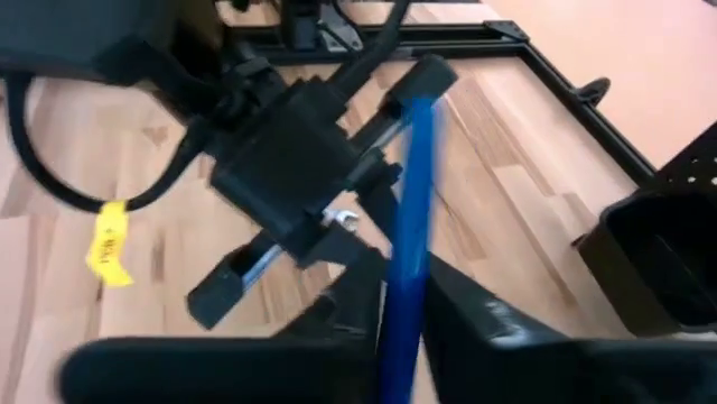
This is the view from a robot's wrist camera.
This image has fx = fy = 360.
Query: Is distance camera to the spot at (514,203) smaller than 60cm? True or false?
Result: True.
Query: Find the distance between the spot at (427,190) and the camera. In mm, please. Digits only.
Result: 90
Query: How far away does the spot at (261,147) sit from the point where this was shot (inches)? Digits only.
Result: 6.0
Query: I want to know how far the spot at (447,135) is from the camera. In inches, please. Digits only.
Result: 18.0
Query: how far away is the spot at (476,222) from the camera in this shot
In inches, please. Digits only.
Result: 14.9
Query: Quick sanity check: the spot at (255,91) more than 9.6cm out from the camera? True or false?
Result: True.
